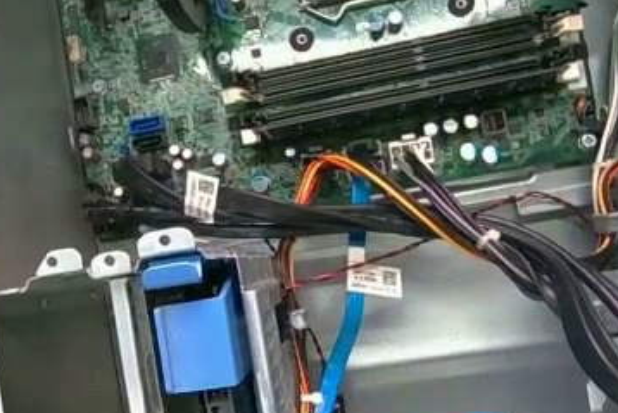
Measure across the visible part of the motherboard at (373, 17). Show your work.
Physical span ≈ 24.7 cm
Edge pixels: (62, 21), (580, 16)
Span in the image = √((580 - 62)² + (21 - 16)²) = 518 px
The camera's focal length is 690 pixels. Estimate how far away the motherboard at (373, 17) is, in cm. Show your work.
Distance = focal length · physical span / span in the image = 690 · 24.7 / 518 = 32.9 cm
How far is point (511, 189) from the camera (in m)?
0.322
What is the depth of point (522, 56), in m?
0.309
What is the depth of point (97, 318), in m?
0.353
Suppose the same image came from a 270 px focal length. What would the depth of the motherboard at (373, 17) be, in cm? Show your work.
Distance = focal length · physical span / span in the image = 270 · 24.7 / 518 = 12.9 cm
